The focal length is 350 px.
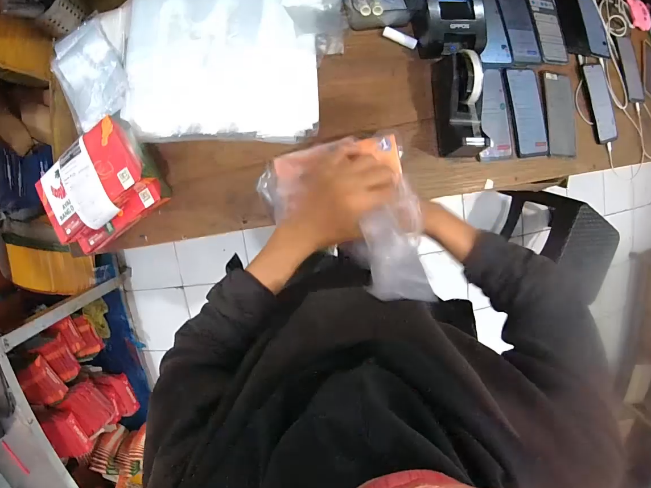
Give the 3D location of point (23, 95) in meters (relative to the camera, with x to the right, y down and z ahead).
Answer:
(-1.142, -0.537, 0.864)

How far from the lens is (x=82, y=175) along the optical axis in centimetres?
39.4

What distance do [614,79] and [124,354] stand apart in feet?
6.400

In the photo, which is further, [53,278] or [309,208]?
[53,278]

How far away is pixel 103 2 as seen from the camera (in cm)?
44.2

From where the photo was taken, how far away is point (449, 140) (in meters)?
0.541

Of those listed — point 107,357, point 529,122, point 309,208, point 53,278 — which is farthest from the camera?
point 107,357

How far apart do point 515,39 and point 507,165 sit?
0.810 ft

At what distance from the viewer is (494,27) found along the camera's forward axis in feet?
1.639

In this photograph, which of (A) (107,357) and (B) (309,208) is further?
(A) (107,357)

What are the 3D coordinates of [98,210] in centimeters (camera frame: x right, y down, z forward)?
(-31.5, -4.2, 41.3)

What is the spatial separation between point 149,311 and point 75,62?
1.242 m

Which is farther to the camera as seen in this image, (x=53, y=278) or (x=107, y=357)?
(x=107, y=357)

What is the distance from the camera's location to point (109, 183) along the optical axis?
16.04 inches

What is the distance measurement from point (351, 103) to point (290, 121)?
105 mm

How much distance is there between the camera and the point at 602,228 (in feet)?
3.014

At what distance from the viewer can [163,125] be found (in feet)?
1.662

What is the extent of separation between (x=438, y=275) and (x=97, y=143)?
0.600m

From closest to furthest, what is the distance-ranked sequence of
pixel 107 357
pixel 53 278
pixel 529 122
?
pixel 529 122, pixel 53 278, pixel 107 357

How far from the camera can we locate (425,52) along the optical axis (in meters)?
0.490

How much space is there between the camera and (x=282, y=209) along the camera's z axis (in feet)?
1.558

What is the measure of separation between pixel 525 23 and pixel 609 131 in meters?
0.300

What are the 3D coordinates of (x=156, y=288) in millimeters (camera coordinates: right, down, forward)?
(-785, 220, 1497)
